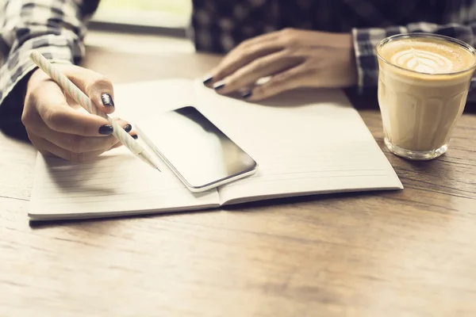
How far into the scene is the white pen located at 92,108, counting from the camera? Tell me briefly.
Estimated at 639 mm.

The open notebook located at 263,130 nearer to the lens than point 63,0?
Yes.

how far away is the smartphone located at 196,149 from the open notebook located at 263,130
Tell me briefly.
I get 79 mm.

